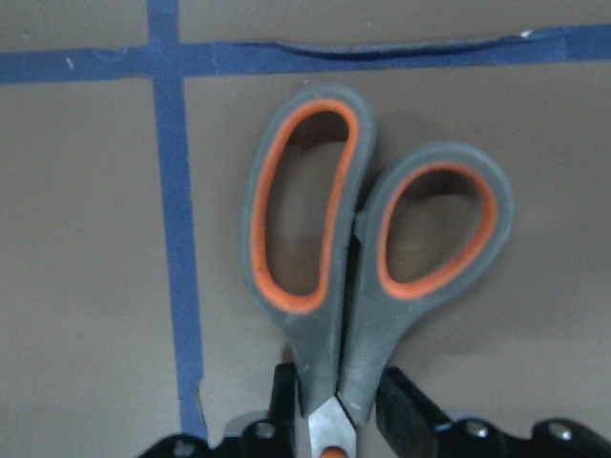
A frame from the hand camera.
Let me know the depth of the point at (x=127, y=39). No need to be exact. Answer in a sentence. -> Measured from the camera, the point at (x=127, y=39) is 14 cm away.
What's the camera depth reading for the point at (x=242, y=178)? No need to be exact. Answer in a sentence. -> From the viewpoint of this photo, the point at (x=242, y=178) is 14 cm away.
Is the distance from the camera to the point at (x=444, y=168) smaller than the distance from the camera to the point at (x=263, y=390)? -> Yes.
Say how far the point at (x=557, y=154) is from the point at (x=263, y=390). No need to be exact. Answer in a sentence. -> The point at (x=263, y=390) lies at a distance from the point at (x=557, y=154) of about 12 cm.
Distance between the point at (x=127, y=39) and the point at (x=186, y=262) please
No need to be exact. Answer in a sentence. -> From the point at (x=127, y=39) to the point at (x=186, y=262) it is 7 cm.
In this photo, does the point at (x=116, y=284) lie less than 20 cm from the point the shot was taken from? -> Yes.
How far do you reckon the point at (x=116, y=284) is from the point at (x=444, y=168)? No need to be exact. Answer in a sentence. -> A string stretched from the point at (x=116, y=284) to the point at (x=444, y=168) would measure 12 cm.
